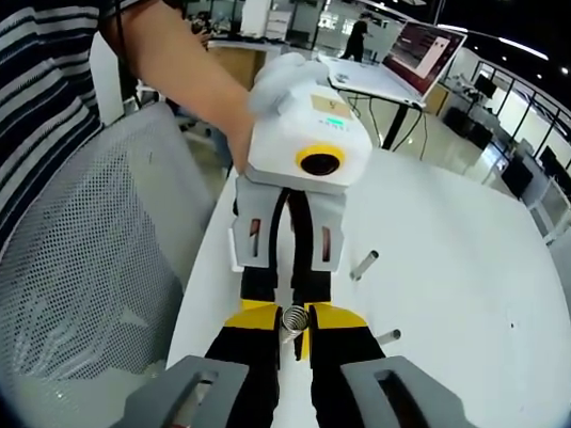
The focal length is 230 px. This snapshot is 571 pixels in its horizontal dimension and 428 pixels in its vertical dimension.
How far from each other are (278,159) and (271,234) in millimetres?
53

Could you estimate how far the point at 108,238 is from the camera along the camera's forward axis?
165mm

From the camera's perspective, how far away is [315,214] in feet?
0.54

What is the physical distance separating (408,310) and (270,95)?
304 millimetres

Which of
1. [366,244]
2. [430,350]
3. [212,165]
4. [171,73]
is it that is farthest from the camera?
[212,165]

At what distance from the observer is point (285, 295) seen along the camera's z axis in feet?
0.84

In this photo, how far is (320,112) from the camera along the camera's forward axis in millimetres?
108

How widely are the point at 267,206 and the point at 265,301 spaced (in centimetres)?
6.5

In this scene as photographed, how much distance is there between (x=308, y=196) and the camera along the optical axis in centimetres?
16.6

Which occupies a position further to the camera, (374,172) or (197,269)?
(374,172)

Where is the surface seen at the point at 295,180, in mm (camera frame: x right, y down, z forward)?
(6, -22, 146)

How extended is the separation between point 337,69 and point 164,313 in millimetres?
658

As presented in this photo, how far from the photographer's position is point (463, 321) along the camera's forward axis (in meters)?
0.25

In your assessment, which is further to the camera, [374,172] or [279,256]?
[374,172]

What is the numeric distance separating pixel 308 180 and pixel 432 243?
1.098 ft

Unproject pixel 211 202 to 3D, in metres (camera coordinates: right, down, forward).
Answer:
(-0.112, -0.017, 0.330)

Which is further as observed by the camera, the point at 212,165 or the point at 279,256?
the point at 212,165

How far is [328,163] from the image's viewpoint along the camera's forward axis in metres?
0.12

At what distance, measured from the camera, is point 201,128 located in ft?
5.09

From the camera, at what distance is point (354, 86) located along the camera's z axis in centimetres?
44.0

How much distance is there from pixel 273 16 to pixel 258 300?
575.6 cm

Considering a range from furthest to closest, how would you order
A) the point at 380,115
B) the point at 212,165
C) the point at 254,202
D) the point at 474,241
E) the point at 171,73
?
1. the point at 380,115
2. the point at 212,165
3. the point at 474,241
4. the point at 171,73
5. the point at 254,202

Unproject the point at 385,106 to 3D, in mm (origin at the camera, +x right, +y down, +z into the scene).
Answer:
(1638, -1752, 3126)
